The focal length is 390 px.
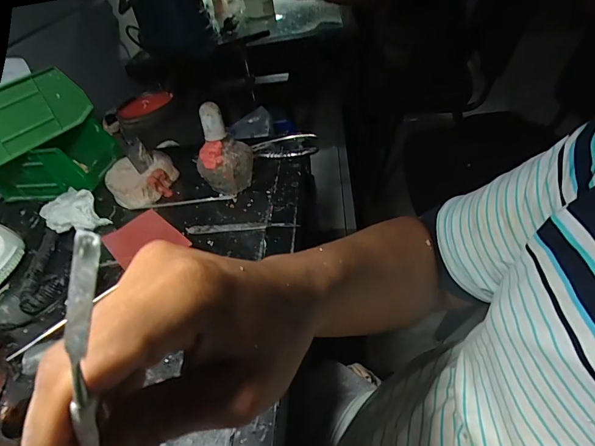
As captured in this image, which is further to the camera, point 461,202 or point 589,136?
point 461,202

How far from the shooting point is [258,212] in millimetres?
487

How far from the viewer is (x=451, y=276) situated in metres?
0.352

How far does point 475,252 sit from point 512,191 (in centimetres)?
5.9

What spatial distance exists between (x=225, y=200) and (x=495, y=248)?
1.085 feet

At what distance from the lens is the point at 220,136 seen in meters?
0.482

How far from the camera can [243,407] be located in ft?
0.497

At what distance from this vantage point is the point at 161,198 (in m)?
0.543

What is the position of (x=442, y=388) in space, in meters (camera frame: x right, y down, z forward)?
(0.119, 0.136, 0.317)

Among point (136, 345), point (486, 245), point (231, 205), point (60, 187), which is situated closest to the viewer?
point (136, 345)

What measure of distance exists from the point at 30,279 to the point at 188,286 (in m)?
0.398

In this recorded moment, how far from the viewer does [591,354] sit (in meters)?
0.195

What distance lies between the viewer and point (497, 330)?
26.4 centimetres

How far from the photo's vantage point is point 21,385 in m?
0.350

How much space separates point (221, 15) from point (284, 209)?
0.987 metres

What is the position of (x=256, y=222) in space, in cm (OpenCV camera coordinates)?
(-5.0, -0.1, 47.4)

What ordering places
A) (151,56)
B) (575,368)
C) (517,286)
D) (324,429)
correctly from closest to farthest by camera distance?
(575,368), (517,286), (324,429), (151,56)

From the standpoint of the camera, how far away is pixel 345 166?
2.840 ft

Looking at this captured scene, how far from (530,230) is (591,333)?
0.110 m

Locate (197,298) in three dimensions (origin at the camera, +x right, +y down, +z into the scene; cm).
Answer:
(-3.6, 2.7, 13.8)

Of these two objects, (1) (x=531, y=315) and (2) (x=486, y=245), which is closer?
(1) (x=531, y=315)

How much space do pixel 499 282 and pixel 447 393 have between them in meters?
0.100
